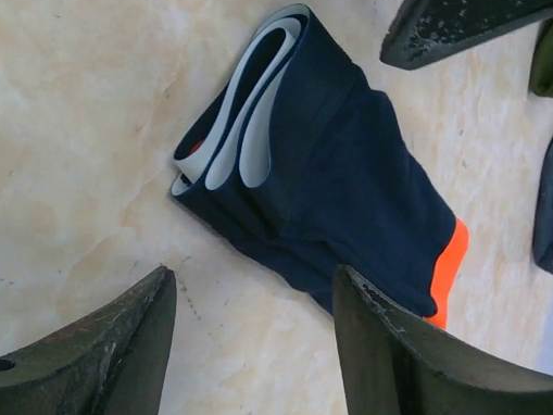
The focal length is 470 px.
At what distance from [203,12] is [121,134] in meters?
0.05

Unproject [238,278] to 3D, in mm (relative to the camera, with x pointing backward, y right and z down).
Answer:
(-196, -16, 30)

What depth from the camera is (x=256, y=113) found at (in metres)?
0.15

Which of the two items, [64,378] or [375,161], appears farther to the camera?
[375,161]

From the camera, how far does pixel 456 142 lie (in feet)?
1.07

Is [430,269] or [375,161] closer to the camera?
[375,161]

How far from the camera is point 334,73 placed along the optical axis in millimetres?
172

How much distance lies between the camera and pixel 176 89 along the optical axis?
159 millimetres

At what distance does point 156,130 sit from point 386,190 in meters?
0.11

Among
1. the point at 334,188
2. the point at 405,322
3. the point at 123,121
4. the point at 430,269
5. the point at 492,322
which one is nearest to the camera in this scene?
the point at 405,322

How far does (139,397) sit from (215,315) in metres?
0.09

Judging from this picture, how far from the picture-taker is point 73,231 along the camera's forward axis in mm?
142

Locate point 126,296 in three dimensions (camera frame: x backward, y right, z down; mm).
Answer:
(-114, -37, 22)

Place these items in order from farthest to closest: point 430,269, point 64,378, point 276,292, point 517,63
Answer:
point 517,63, point 430,269, point 276,292, point 64,378

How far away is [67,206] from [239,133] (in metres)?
0.06

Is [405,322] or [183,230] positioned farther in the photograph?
[183,230]

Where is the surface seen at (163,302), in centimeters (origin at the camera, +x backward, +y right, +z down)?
(-12.9, -3.1, 2.6)

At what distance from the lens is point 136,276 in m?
0.16

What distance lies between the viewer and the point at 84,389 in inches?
2.82

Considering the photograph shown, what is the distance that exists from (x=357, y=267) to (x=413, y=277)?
0.201 feet

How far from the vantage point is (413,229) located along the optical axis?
0.26 meters

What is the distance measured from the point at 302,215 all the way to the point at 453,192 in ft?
0.63

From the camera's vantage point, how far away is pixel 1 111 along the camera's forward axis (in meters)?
0.12
